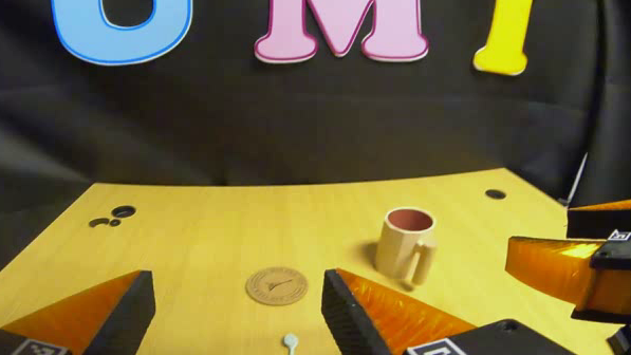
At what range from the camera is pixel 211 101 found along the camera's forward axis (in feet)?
2.018

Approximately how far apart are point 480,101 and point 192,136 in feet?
2.187

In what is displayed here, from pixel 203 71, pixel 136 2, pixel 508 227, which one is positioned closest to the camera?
pixel 136 2

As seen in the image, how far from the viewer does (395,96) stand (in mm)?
690

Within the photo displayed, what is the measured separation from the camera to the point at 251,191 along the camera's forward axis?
74.5cm

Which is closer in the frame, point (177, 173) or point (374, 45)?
point (374, 45)

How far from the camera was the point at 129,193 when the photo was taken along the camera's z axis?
0.675 meters

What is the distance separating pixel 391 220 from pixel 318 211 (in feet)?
0.642

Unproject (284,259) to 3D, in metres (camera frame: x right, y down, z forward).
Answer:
(-0.044, 0.151, 0.533)

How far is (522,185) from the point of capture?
818 millimetres

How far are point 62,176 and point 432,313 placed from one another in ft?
2.629

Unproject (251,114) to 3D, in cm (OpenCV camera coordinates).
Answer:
(-12.7, -14.2, 65.3)

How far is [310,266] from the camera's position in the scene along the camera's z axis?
518mm

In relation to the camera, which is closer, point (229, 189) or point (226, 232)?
point (226, 232)

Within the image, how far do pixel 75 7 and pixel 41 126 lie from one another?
0.300 meters

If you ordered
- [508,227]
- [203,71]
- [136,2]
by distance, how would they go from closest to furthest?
[136,2] < [203,71] < [508,227]

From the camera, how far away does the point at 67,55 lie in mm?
475

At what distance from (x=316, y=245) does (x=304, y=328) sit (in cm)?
19.6

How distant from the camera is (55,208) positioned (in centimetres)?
63.8

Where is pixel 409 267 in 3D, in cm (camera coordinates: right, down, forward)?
(14.6, 15.6, 48.5)

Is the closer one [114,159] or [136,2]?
[136,2]

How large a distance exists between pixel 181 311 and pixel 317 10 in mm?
606

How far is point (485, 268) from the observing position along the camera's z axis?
52.2 centimetres
